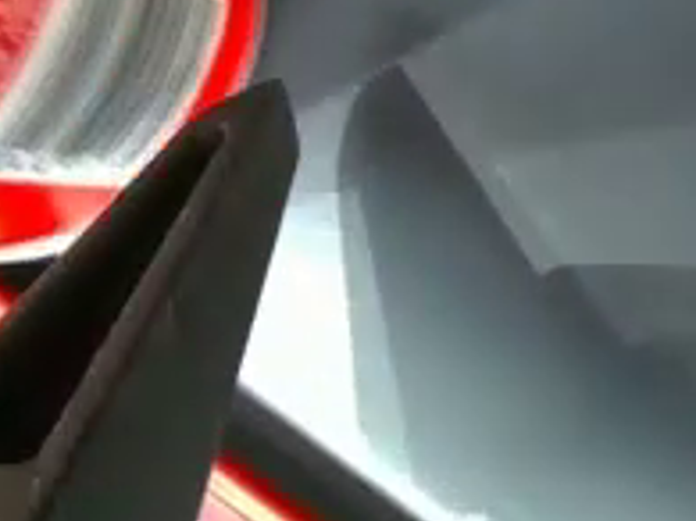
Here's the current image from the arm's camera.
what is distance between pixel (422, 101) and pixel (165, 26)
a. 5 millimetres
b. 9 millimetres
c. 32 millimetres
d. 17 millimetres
c.
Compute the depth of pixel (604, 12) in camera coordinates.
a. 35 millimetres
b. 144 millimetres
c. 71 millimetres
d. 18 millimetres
b.
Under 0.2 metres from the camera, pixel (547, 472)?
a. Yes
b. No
a.
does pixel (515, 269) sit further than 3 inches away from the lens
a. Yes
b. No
a.
